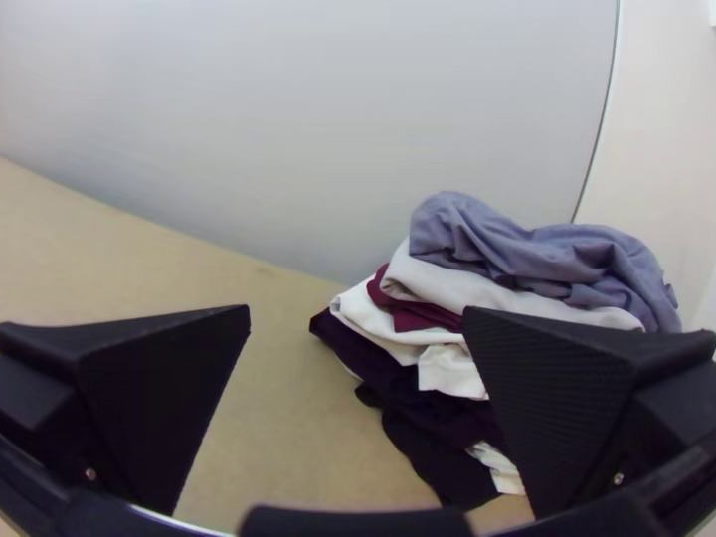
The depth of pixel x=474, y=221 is 29cm.
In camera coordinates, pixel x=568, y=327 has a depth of 6cm.
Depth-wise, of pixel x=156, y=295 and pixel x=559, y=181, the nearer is pixel x=156, y=295.
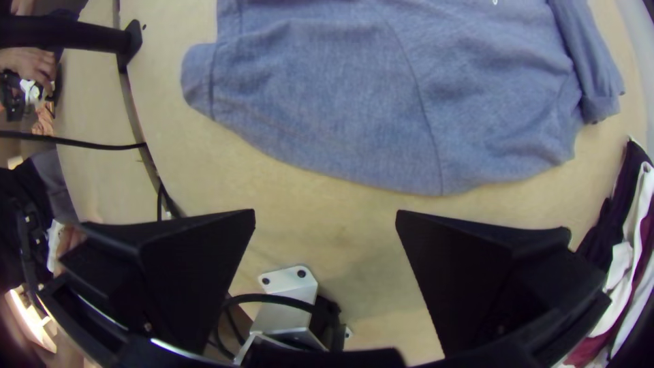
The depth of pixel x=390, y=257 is 18cm.
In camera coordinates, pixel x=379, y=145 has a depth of 16cm.
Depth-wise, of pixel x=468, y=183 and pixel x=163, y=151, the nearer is pixel x=468, y=183.
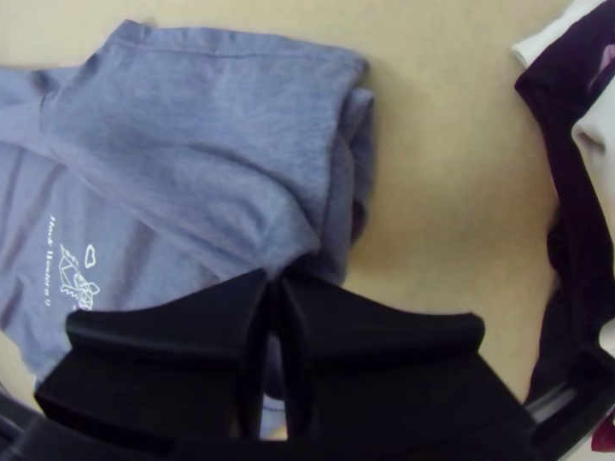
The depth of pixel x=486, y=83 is 13cm.
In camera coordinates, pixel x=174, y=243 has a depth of 14cm.
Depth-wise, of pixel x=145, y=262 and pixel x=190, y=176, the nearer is pixel x=190, y=176.
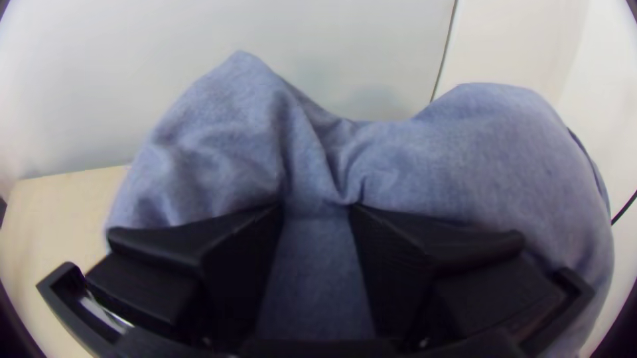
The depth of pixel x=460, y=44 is 38cm.
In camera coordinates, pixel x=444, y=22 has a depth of 35cm.
